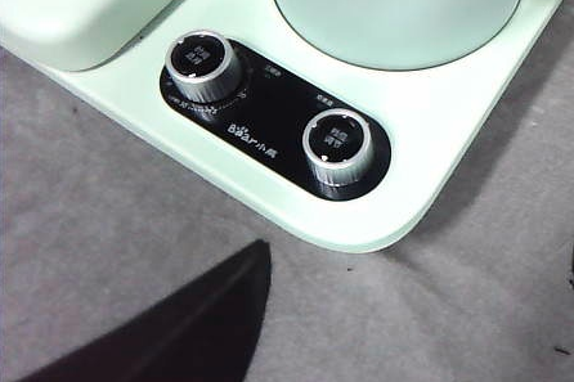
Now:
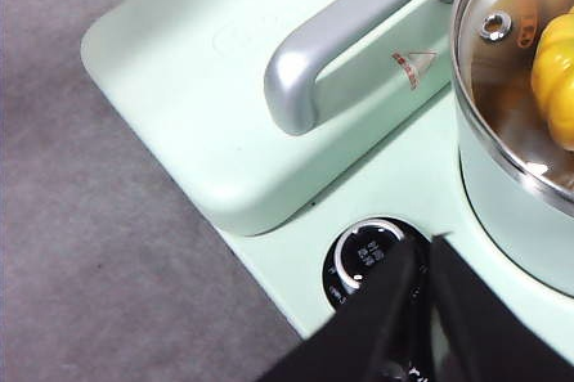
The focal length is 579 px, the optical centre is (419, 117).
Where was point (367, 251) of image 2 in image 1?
[194, 54]
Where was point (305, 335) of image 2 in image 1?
[153, 136]
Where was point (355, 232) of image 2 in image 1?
[181, 42]
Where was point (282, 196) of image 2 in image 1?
[108, 26]
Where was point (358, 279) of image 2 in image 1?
[192, 77]
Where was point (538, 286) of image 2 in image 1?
[345, 66]
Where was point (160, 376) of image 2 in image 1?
[24, 220]
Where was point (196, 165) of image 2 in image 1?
[17, 8]
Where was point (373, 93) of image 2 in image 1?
out of view
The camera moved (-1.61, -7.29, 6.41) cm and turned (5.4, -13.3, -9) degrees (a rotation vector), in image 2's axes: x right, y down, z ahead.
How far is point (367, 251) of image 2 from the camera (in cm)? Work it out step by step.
In image 1: (194, 54)
Lens distortion: small
Without the rotation = (194, 54) rotated by (-5.4, 13.3, 9) degrees = (346, 89)
Disparity in y = 89 − 251 = -162 px
Pixels from centre = 89 − 117 = -28 px
Depth = (focal length × move down − pixels from centre × move ahead) / disparity = (579 × (-7.29) − (-28) × 6.41) / (-162) = (-4220.91 − (-179.48)) / (-162) = -4041.43 / (-162) = 24.9 cm
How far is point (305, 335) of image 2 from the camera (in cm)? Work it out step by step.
In image 1: (153, 136)
Lens distortion: small
Without the rotation = (153, 136) rotated by (-5.4, 13.3, 9) degrees = (298, 159)
Disparity in y = 159 − 335 = -176 px
Pixels from centre = 159 − 117 = 42 px
Depth = (focal length × move down − pixels from centre × move ahead) / disparity = (579 × (-7.29) − 42 × 6.41) / (-176) = (-4220.91 − 269.22) / (-176) = -4490.13 / (-176) = 25.5 cm
